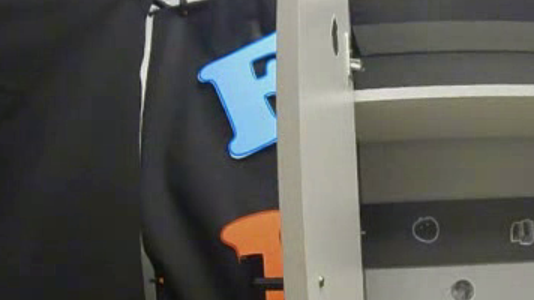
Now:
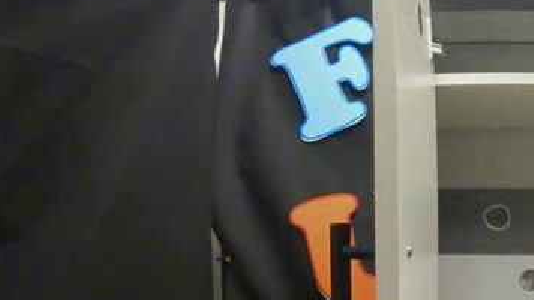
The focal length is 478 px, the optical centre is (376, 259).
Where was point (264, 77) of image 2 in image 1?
[192, 93]
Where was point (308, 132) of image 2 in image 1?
[236, 149]
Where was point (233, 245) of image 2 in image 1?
[165, 265]
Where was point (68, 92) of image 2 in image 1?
out of view
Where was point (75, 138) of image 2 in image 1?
[5, 163]
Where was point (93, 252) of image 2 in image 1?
[27, 278]
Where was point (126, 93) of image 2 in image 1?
[54, 115]
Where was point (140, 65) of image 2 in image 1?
[67, 85]
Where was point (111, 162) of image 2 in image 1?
[41, 186]
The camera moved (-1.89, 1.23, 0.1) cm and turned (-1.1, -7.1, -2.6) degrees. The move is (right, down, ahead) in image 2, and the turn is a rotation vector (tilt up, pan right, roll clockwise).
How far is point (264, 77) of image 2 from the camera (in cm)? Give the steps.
In image 1: (192, 93)
Lens distortion: too large to triangulate
Estimated depth ≈ 101.7 cm
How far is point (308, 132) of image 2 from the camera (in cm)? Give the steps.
In image 1: (236, 149)
Lens distortion: too large to triangulate
Estimated depth ≈ 103.2 cm
